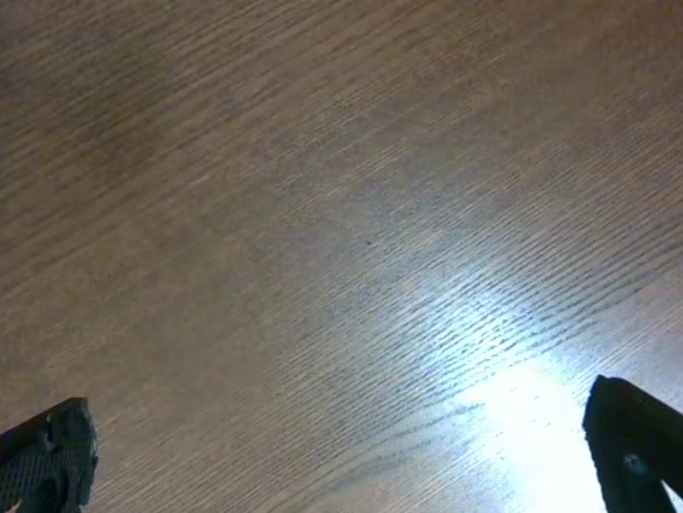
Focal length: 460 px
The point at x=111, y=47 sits 16.4 centimetres from the camera.
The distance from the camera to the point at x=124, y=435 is 19.2 centimetres.
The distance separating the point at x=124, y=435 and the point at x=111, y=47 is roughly 15.6 centimetres.
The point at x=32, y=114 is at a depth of 16.1 centimetres.
